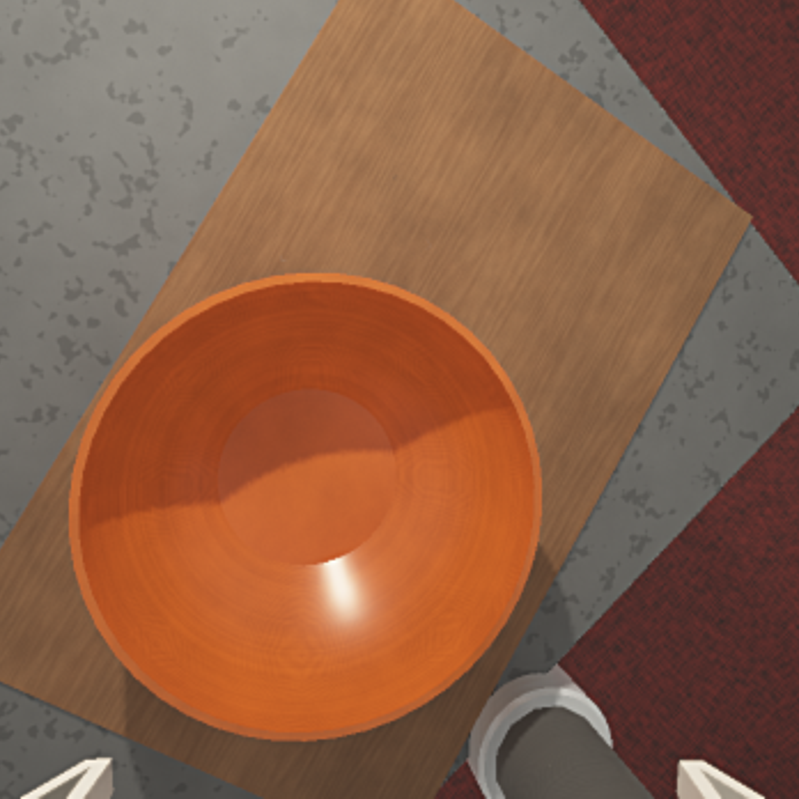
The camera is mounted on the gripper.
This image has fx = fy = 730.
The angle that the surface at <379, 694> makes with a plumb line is 16 degrees.
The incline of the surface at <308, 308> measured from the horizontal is 58 degrees.
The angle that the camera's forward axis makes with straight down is 12 degrees.
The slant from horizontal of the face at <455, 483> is 45 degrees.
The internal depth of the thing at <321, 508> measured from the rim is 79 mm.
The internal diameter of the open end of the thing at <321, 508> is 221 mm.
